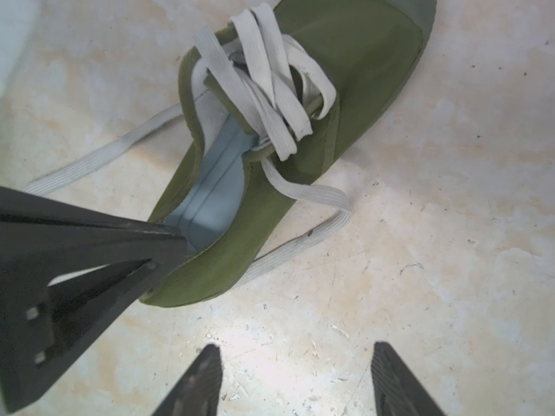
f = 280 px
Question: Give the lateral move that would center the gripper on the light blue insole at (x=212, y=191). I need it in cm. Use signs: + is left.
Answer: 4.9

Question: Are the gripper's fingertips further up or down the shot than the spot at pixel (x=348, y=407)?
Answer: up

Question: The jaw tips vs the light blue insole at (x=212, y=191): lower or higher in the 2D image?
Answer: lower

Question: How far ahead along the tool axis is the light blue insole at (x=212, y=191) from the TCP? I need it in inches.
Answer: 2.9

